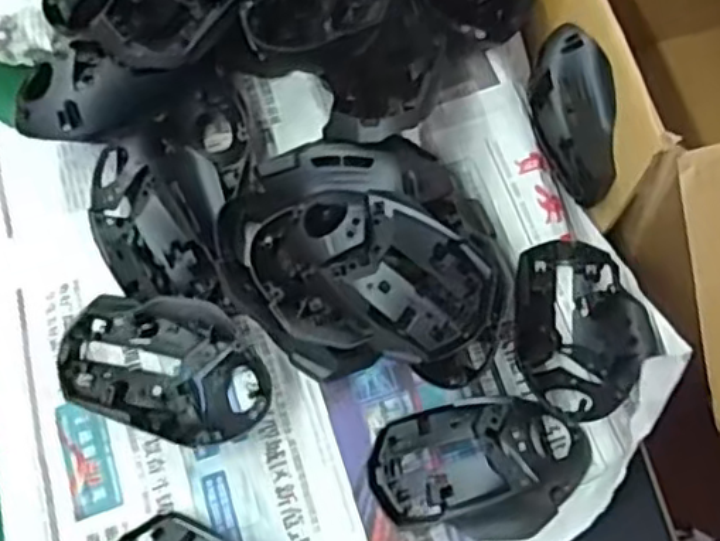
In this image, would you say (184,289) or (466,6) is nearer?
(184,289)

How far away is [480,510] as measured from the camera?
433 mm

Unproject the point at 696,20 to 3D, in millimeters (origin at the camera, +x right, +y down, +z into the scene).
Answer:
(412, -307, 981)

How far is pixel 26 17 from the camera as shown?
1.835 feet

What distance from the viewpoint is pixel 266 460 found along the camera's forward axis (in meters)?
0.469

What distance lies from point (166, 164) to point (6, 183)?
0.139m

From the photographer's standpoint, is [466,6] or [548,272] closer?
[548,272]

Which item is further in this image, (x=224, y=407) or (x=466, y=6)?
(x=466, y=6)

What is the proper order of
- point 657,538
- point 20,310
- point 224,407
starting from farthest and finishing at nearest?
point 20,310, point 224,407, point 657,538

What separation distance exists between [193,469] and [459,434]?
0.147 meters

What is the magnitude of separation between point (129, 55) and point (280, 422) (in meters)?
0.222

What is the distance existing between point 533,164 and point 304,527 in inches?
10.13

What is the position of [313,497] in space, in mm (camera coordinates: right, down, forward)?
(-24, 123, 458)

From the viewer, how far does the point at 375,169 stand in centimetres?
47.3

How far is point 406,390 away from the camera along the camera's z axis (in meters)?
0.475

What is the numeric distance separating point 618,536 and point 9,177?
0.433m

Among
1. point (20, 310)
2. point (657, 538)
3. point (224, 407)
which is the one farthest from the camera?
point (20, 310)

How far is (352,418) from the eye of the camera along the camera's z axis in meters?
0.473

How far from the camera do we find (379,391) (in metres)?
0.476

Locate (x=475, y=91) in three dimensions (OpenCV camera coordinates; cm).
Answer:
(7.7, -11.9, 54.9)

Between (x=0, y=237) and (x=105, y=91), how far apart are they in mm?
121

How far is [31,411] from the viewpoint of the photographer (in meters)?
0.494

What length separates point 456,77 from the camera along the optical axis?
1.818 feet
